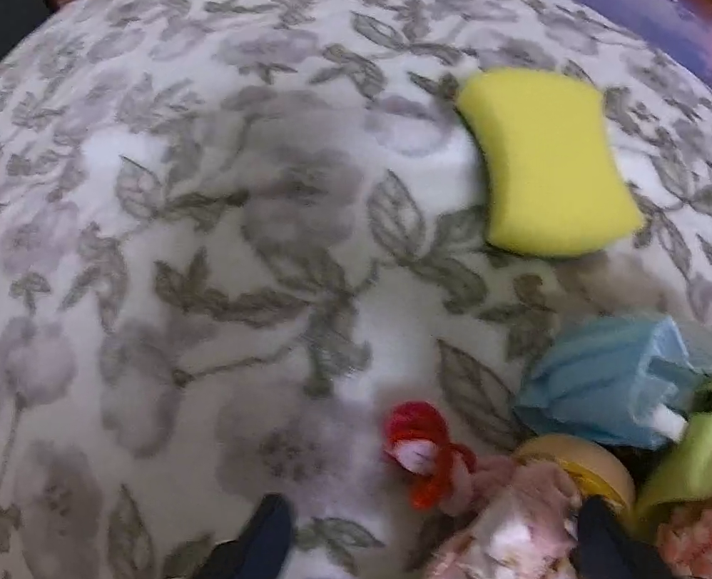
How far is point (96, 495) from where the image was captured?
159 millimetres

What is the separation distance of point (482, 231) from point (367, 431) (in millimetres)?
109

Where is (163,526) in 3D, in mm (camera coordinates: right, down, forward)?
(-87, 93, 154)

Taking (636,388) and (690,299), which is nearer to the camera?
(636,388)

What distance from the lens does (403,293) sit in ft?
0.634

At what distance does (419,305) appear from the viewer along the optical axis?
0.191 m

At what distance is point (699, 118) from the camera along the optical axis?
26.0cm

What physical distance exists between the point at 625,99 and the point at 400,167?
190 mm

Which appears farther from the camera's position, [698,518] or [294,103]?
[294,103]

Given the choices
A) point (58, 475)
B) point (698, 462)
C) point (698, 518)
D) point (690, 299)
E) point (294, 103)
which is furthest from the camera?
point (294, 103)

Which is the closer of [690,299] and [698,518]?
[698,518]

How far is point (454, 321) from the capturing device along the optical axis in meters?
0.188

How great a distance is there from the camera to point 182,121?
9.55 inches

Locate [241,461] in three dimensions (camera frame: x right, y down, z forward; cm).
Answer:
(-4.9, 6.7, 16.5)

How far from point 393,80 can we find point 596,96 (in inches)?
4.72

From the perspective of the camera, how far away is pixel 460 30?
11.13 inches

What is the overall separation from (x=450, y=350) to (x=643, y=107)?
0.249 meters

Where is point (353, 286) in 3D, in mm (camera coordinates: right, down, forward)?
(-1, -1, 195)

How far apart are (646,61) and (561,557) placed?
393mm

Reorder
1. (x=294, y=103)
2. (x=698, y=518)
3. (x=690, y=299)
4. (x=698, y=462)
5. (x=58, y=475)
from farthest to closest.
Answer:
(x=294, y=103) → (x=690, y=299) → (x=58, y=475) → (x=698, y=518) → (x=698, y=462)

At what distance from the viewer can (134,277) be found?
20.1 centimetres

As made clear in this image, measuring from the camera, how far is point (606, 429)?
110 mm

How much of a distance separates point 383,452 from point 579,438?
3.03 inches
